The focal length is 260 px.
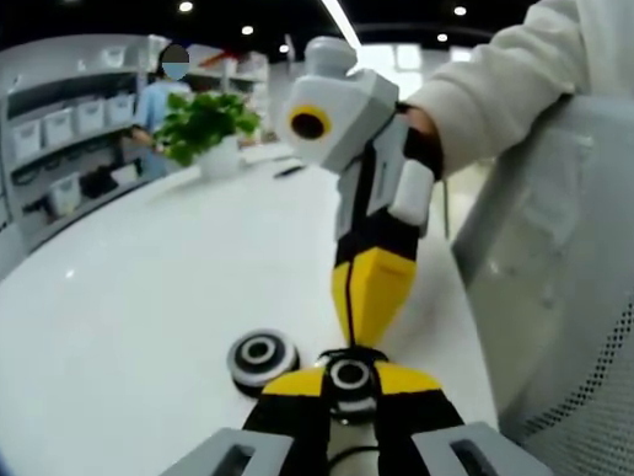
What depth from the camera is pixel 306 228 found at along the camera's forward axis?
339 mm

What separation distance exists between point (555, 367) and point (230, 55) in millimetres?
4785

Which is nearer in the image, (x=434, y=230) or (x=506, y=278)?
(x=506, y=278)

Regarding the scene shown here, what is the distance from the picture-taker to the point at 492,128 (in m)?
0.173

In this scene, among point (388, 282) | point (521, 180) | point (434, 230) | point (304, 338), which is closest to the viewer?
point (388, 282)

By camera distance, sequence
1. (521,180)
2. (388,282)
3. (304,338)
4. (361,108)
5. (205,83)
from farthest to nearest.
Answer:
(205,83), (521,180), (304,338), (361,108), (388,282)

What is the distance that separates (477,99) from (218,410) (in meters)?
0.289

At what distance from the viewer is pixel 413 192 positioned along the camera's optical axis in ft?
0.411

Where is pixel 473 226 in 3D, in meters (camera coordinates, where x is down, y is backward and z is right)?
(-0.013, -0.243, 0.166)

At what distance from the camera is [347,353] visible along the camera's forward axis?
0.432 ft

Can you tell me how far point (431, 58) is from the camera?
3681mm

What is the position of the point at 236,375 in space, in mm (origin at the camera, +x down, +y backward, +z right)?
(75, -126, -46)

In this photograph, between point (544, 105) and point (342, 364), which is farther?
point (544, 105)

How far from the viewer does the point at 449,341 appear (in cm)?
14.7

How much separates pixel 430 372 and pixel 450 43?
18.138ft

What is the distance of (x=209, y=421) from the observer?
11.3 cm

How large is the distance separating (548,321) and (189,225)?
0.486 m

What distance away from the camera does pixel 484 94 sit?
160 mm

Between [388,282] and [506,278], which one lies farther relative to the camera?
[506,278]

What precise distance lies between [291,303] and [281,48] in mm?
5423

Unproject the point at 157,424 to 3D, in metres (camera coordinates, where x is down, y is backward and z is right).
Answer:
(0.110, -0.106, -0.101)

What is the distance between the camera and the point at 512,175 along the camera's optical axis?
20.2 centimetres

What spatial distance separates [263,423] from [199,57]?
421.3 cm
